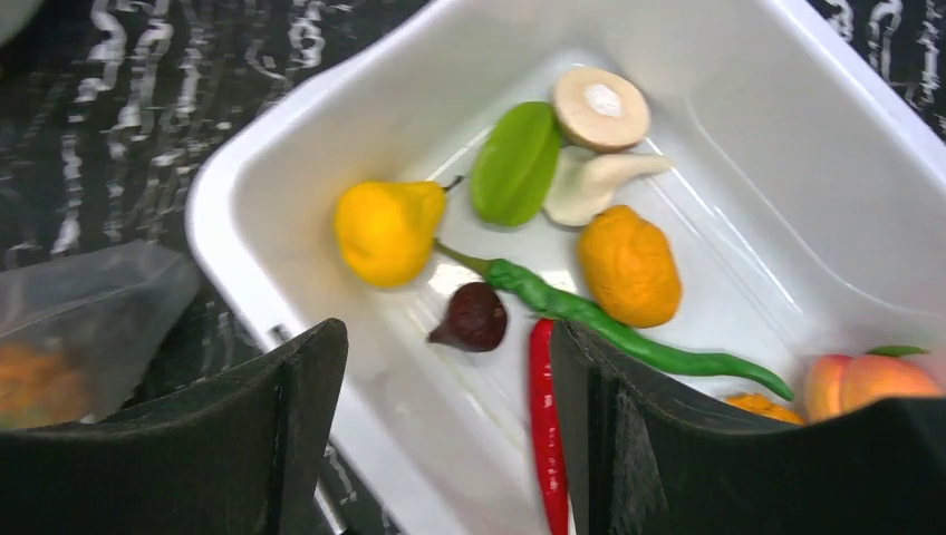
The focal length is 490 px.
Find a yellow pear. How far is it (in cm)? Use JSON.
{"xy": [388, 229], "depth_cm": 31.3}
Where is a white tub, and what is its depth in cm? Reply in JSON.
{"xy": [803, 167], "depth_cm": 29.6}
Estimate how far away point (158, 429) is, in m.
0.063
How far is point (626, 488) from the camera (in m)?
0.081
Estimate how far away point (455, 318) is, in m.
0.335
